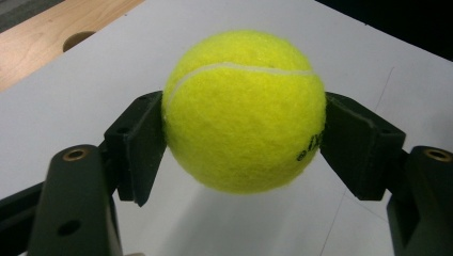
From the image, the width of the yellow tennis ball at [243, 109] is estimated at 7 cm.
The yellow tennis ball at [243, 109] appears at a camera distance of 8 cm.
